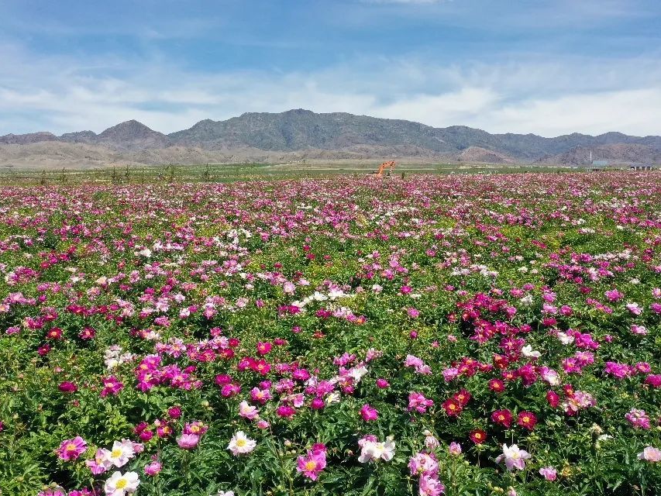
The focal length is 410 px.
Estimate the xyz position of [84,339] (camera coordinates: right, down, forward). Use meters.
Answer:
(-3.26, 1.22, 5.41)

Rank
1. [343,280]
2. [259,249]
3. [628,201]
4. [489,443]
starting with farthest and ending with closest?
[628,201] > [259,249] > [343,280] > [489,443]

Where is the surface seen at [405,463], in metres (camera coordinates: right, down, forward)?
(0.57, 1.64, 3.15)

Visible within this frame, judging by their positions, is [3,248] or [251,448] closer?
[251,448]

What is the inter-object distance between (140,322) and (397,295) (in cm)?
403

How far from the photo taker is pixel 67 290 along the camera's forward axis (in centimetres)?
656

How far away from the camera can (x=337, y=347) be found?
5171mm

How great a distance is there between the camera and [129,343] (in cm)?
527

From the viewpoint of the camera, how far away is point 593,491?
3.11 m

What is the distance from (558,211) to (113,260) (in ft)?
44.7

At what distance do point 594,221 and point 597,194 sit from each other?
786 centimetres

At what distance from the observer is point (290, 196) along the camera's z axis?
18.8 meters

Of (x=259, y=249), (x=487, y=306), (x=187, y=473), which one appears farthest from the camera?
(x=259, y=249)

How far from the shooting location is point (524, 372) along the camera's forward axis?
3874 mm

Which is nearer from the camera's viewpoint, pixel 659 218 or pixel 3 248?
pixel 3 248

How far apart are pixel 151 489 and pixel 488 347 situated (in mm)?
4070

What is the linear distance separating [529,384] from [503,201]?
1509 cm

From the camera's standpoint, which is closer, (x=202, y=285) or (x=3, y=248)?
(x=202, y=285)

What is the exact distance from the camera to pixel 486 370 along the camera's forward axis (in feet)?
14.2

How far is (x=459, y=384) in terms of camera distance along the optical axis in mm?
4244

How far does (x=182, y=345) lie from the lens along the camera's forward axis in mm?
4656

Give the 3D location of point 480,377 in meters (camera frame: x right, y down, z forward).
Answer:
(1.58, 1.37, 4.39)

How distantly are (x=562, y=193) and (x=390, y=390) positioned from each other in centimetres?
1950
